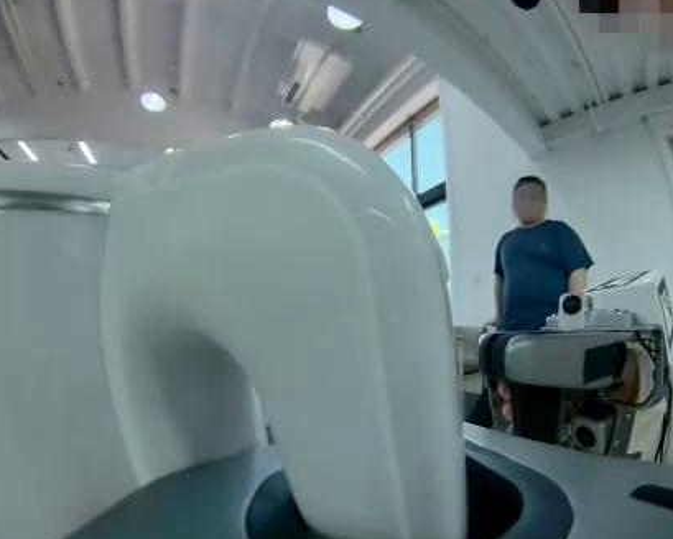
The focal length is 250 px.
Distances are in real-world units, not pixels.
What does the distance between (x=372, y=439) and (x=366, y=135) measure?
562.0cm

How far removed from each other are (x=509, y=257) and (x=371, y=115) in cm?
457.0

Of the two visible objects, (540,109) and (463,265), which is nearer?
(540,109)

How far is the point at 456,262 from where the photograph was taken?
268.4cm

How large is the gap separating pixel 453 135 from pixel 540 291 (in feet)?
8.965

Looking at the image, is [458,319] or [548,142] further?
[458,319]

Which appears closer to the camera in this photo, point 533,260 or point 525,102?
point 533,260

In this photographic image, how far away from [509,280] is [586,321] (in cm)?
126.2

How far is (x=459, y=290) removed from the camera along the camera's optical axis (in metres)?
2.595

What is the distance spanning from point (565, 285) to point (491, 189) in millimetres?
1794

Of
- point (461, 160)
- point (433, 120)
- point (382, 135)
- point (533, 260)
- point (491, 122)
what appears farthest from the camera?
point (382, 135)

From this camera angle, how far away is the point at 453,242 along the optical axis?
2.749 metres

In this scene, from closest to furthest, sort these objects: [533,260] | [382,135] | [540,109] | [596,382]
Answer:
[596,382]
[533,260]
[540,109]
[382,135]

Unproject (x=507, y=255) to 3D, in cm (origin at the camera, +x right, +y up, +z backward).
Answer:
(97.0, 10.1, -121.3)

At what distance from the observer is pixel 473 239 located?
2497 mm

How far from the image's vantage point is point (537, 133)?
1655mm

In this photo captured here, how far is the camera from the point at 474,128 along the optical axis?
255.7 centimetres

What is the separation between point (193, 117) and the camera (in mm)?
5307

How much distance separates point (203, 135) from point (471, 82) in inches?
239.25

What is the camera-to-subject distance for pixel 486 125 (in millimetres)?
2406

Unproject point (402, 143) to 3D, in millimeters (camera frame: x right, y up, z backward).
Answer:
(1161, 2426, -4407)

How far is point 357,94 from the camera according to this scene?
460.6 centimetres

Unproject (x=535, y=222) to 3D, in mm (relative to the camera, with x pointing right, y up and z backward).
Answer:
(1115, 301, -1133)
